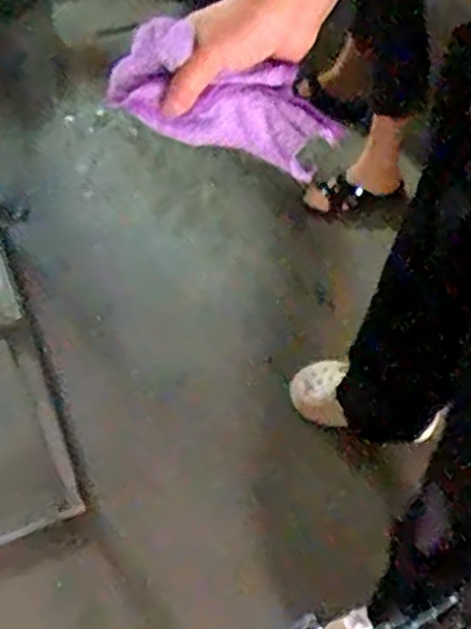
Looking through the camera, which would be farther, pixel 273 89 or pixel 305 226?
pixel 305 226

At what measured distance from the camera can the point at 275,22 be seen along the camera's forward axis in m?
0.477

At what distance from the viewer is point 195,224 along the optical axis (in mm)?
1436

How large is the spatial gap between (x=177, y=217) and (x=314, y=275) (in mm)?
292

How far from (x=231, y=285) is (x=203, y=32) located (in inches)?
38.56

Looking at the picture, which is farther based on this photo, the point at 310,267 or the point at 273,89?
the point at 310,267

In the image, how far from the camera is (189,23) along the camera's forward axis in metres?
0.479

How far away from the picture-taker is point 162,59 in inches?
19.66

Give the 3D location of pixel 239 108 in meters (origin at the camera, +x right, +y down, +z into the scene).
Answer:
(0.002, -0.145, 0.509)

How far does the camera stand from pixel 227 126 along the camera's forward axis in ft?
1.734

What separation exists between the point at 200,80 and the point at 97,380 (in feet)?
3.007

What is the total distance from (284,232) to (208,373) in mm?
312

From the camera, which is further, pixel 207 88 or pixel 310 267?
pixel 310 267

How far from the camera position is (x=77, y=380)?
1.318m

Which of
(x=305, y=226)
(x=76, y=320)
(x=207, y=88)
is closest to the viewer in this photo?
(x=207, y=88)

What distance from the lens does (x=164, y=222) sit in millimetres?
1421

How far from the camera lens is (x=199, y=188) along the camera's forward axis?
1426mm

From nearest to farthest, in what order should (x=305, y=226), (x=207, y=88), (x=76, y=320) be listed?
(x=207, y=88) < (x=76, y=320) < (x=305, y=226)

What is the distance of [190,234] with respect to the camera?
1430 mm

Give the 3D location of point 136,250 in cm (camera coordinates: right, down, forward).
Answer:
(-18.3, -12.2, 140.8)

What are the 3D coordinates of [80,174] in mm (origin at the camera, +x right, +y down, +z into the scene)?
(-297, -274, 1458)

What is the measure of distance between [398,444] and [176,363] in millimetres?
479

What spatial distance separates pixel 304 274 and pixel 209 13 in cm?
100.3
